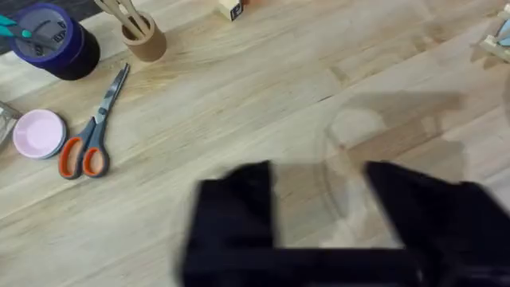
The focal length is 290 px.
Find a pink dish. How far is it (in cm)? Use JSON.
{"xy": [39, 132], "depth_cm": 47.4}
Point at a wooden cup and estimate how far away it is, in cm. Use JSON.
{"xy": [144, 38], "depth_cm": 44.8}
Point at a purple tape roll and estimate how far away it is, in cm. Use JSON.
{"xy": [54, 36], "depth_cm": 43.7}
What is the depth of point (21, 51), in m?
0.435
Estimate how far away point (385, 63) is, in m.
0.490
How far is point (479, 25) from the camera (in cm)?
49.7
